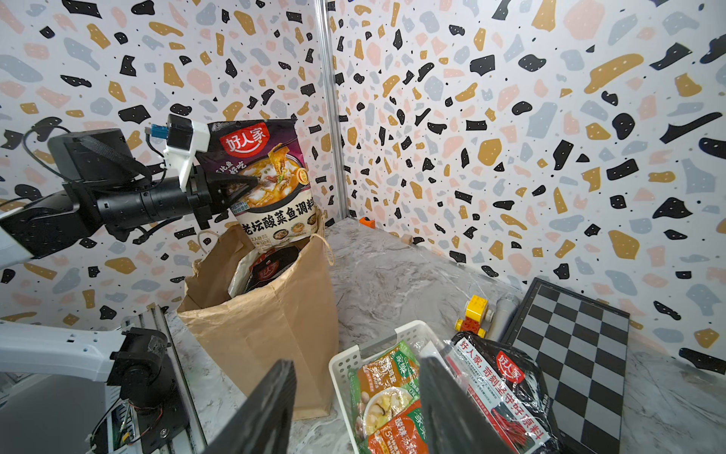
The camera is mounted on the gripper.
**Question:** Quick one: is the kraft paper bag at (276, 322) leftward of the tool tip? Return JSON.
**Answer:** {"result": true}

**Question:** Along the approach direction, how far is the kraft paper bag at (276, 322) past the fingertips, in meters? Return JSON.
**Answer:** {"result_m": 0.201}

